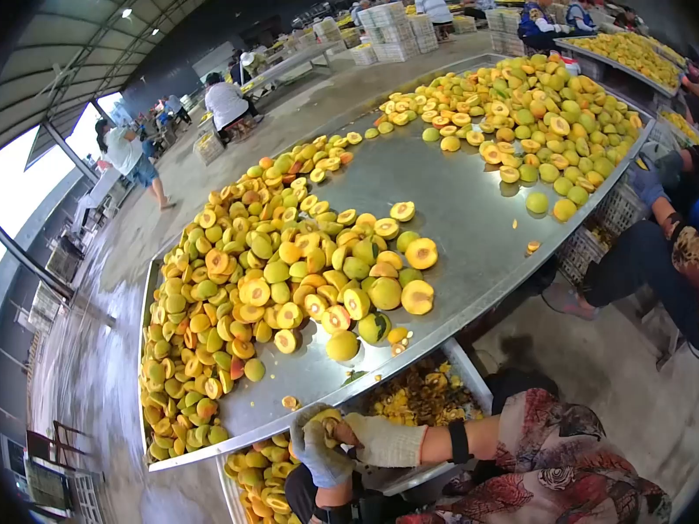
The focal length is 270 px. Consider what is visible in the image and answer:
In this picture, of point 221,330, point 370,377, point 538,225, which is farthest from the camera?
point 221,330

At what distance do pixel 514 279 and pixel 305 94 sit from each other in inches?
140.67

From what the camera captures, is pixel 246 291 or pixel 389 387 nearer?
pixel 246 291

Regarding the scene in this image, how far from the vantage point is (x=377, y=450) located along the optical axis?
0.289 metres

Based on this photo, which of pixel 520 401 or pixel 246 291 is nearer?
pixel 520 401

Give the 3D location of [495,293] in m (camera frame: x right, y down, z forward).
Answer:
(0.259, 0.056, 0.425)

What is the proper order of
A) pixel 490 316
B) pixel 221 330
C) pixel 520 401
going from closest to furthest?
pixel 520 401 < pixel 221 330 < pixel 490 316

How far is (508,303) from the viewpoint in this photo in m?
0.748

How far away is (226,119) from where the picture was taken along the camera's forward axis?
267.0cm

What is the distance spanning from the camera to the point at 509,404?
28.2 cm

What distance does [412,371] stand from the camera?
2.547ft

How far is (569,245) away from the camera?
0.673 m

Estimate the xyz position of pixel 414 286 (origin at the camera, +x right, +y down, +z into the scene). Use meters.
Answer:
(0.128, 0.048, 0.514)

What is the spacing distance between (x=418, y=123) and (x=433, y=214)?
524 mm

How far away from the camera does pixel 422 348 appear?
16.68 inches

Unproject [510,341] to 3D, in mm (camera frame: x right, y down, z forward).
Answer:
(512, 254, 720)

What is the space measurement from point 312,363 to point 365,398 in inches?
13.54

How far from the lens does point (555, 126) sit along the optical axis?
0.558 m

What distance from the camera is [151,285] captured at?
3.511 feet

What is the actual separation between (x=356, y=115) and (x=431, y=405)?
1.219m

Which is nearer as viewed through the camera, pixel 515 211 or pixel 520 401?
pixel 520 401

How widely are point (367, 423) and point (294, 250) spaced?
431 mm

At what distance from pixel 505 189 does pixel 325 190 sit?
22.13 inches
